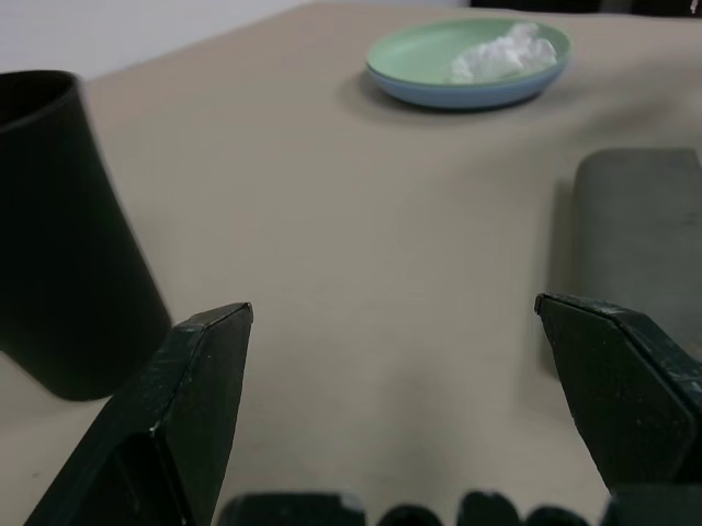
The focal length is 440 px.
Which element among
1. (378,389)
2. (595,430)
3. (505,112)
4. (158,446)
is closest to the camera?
(158,446)

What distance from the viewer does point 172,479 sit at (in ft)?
0.20

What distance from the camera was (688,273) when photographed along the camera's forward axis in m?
0.17

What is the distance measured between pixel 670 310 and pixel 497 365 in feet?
0.22

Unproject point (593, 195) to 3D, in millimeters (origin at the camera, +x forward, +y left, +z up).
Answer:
(218, -123, 36)

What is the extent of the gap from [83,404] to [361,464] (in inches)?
4.96

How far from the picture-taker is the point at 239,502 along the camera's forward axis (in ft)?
0.17

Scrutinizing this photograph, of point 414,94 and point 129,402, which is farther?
point 414,94

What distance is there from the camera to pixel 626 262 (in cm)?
18.0

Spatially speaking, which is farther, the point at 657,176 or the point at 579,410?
the point at 657,176

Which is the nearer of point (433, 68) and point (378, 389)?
point (378, 389)

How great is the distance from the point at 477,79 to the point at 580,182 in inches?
7.56

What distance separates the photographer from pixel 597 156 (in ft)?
0.79

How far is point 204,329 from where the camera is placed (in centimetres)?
7.7

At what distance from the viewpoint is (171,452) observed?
59 mm

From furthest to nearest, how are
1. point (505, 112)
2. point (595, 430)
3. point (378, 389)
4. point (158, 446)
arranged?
point (505, 112) > point (378, 389) > point (595, 430) > point (158, 446)

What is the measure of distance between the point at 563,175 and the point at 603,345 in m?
0.23

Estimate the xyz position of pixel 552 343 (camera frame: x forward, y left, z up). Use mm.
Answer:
(99, -46, -18)

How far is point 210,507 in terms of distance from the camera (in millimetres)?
70

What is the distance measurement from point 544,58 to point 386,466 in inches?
14.60

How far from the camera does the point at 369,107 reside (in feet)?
1.31

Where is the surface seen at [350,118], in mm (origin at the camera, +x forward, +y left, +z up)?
(384, 1, 131)
